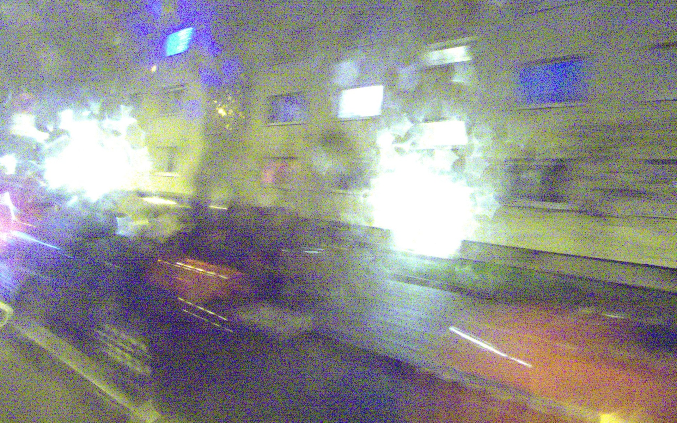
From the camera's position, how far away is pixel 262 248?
120 inches

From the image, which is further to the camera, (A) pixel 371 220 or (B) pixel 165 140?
(B) pixel 165 140

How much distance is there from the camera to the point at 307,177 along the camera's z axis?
14.8 m

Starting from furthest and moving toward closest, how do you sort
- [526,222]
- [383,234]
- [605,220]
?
[383,234], [526,222], [605,220]

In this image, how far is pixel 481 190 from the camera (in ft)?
35.6

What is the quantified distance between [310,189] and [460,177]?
620 centimetres

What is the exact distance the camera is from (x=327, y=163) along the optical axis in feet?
46.6

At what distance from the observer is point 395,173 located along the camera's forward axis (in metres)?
11.3

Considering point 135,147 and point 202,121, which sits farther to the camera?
point 135,147

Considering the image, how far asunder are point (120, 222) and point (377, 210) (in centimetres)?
1026

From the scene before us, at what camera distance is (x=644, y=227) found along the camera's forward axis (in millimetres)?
8634

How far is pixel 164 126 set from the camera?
54.9 feet

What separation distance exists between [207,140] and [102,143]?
1073 cm

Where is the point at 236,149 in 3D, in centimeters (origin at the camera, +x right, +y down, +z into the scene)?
(-495, -325, 1656)

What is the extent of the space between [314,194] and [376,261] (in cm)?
394

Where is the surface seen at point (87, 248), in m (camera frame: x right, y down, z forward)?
(-2.18, 0.23, 3.00)

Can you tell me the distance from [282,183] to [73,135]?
18816mm

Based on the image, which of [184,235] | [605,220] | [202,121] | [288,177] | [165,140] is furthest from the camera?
[165,140]

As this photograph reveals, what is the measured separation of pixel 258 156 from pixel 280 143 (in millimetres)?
1474

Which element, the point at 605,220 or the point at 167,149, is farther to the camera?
the point at 167,149

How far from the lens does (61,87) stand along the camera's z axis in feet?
81.6

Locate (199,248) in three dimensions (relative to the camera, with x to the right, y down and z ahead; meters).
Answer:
(-1.01, 0.19, 2.50)

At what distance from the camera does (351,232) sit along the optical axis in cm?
1290
